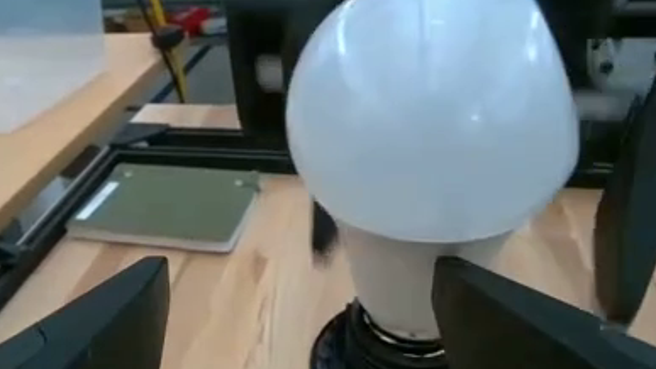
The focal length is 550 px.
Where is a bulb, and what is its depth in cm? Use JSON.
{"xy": [433, 121], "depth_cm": 9.9}
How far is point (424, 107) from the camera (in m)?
0.10
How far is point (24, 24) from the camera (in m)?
0.73
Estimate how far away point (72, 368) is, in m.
0.06
